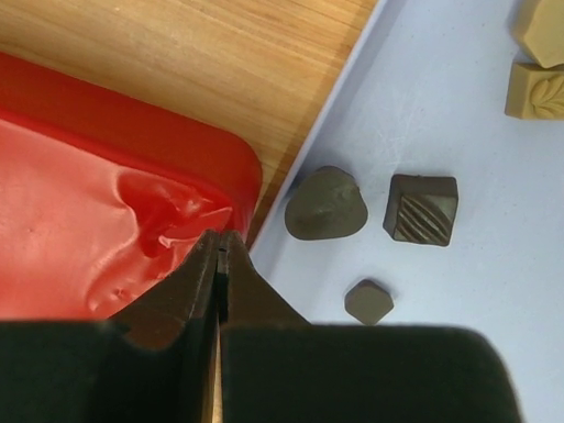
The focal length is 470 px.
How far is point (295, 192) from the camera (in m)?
0.193
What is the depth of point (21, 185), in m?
0.156
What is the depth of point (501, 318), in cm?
21.9
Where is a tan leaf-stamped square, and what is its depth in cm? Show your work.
Position in the image: (548, 91)
Endpoints: (546, 118), (548, 68)
Span in pixels = √((548 − 546)² + (118 − 68)²) = 50 px
True span ≈ 1.8 cm
Depth = focal length × true span / span in pixels = 470 × 1.8 / 50 = 16.9 cm
